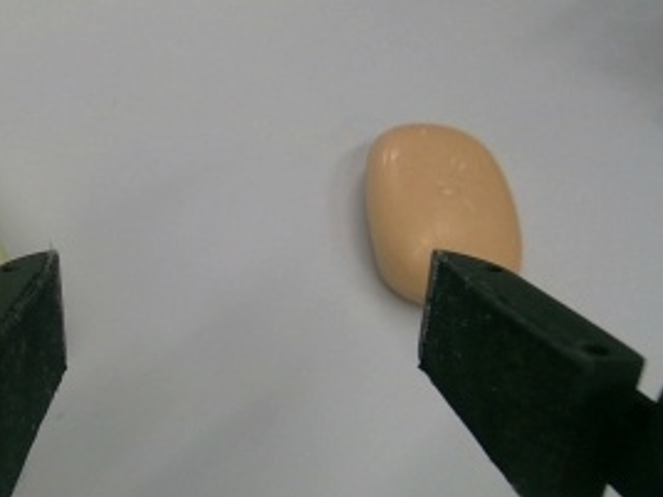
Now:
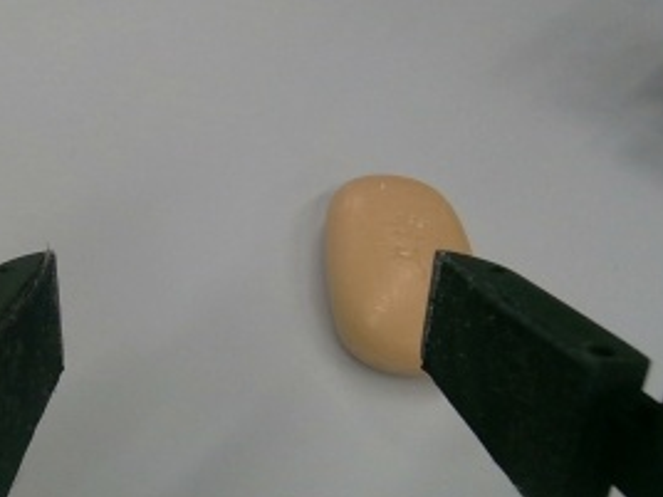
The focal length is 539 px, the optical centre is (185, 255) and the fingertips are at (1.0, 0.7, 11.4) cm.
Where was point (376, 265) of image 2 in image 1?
[418, 202]
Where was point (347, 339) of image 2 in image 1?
[388, 276]
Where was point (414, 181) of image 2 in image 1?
[454, 129]
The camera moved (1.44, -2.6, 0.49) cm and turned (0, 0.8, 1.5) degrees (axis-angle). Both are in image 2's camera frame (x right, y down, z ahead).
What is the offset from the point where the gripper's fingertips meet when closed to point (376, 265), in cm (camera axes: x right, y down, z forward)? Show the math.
In image 1: (418, 202)
Lens distortion: small
With the camera's turn undone = (418, 202) rotated by (0, -0.8, -1.5) degrees = (408, 196)
Parallax in y = 196 - 265 = -69 px
Pixels from centre = 196 - 255 = -59 px
Depth = (focal length × move down - pixels from centre × move ahead) / parallax = (539 × (-2.6) - (-59) × 0.49) / (-69) = (-1401.4 - (-28.91)) / (-69) = -1372.49 / (-69) = 19.9 cm
Right of the camera = (x - centre x) × depth / focal length = (376 - 185) × 19.9 / 539 = 7.1 cm
Down from the camera = (y - centre y) × depth / focal length = (265 - 255) × 19.9 / 539 = 0.4 cm
From the fingertips = (right, down, depth) - fingertips = (7.1, 0.4, 19.9) - (1.0, 0.7, 11.4) = (6.1, -0.3, 8.5) cm
Is that point where the fingertips would close? no
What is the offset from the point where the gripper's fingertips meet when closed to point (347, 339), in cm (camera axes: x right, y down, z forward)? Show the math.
In image 1: (388, 276)
Lens distortion: small
With the camera's turn undone = (388, 276) rotated by (0, -0.8, -1.5) degrees = (380, 271)
Parallax in y = 271 - 339 = -68 px
Pixels from centre = 271 - 255 = 16 px
Depth = (focal length × move down - pixels from centre × move ahead) / parallax = (539 × (-2.6) - 16 × 0.49) / (-68) = (-1401.4 - 7.84) / (-68) = -1409.24 / (-68) = 20.7 cm
Right of the camera = (x - centre x) × depth / focal length = (347 - 185) × 20.7 / 539 = 6.2 cm
Down from the camera = (y - centre y) × depth / focal length = (339 - 255) × 20.7 / 539 = 3.2 cm
From the fingertips = (right, down, depth) - fingertips = (6.2, 3.2, 20.7) - (1.0, 0.7, 11.4) = (5.2, 2.5, 9.3) cm
Is that point where the fingertips would close? no
